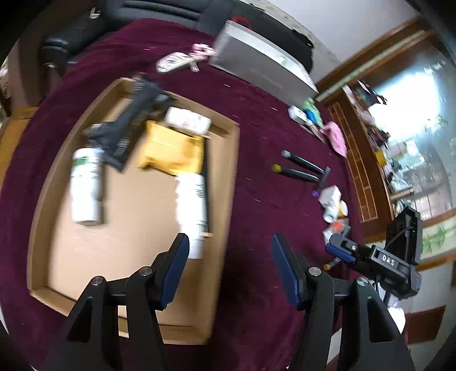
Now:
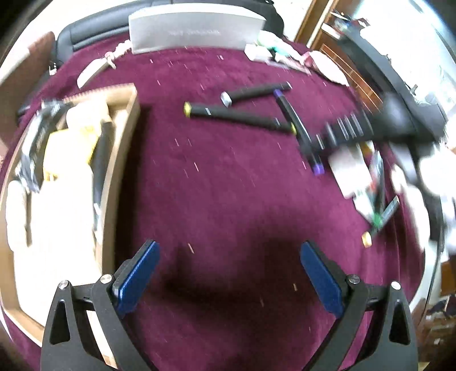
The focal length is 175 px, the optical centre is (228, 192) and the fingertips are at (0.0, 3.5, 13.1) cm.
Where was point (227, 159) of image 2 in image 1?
[278, 202]
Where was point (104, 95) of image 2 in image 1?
[208, 113]
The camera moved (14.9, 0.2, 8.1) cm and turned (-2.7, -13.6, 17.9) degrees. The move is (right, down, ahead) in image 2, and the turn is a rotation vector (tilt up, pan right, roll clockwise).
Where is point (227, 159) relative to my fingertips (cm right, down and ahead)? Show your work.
Same point in image 1: (278, 202)
Lens distortion: small
With the camera's turn undone = (278, 202) rotated by (2.7, 13.6, -17.9) degrees = (326, 170)
Parallax in x = 326 - 227 = 99 px
Pixels from centre = 326 - 228 = 98 px
Depth = (focal length * move right - pixels from centre * move ahead) / parallax = (175 * 14.9 - 98 * 8.1) / 99 = (2607.5 - 793.8) / 99 = 1813.7 / 99 = 18.3 cm
Right of the camera = (x - centre x) * depth / focal length = (227 - 228) * 18.3 / 175 = -0.1 cm
Down from the camera = (y - centre y) * depth / focal length = (159 - 192) * 18.3 / 175 = -3.5 cm
From the fingertips = (right, down, depth) - fingertips = (-0.1, -3.5, 18.3) - (0.0, 3.5, 13.1) = (-0.1, -7.0, 5.2) cm
Between the fingers? no
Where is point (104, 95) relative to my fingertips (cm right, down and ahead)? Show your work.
Same point in image 1: (208, 113)
Lens distortion: too large to triangulate
Depth by eye ~ 15.5 cm
Right of the camera ~ -16.0 cm
Down from the camera ~ -12.4 cm
From the fingertips = (right, down, depth) - fingertips = (-16.0, -12.4, 15.5) - (0.0, 3.5, 13.1) = (-16.0, -15.9, 2.4) cm
Between the fingers? no
